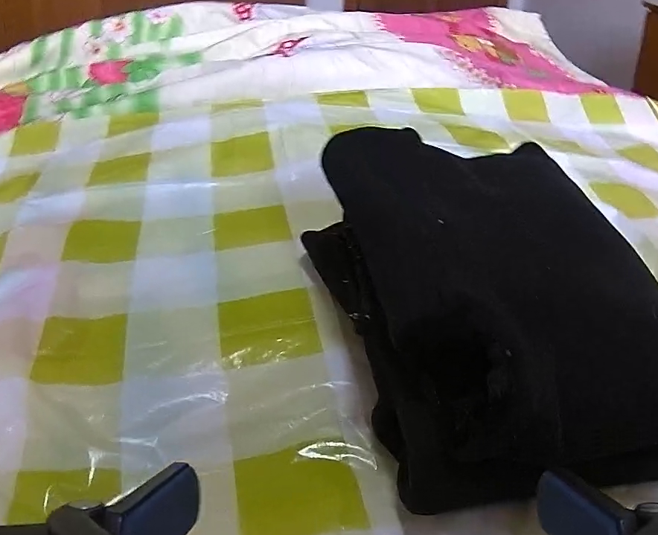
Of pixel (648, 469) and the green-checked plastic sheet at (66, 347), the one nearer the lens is pixel (648, 469).
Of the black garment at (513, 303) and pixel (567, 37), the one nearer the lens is the black garment at (513, 303).
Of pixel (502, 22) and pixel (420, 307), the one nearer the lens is pixel (420, 307).
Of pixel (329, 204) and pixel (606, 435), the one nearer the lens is pixel (606, 435).
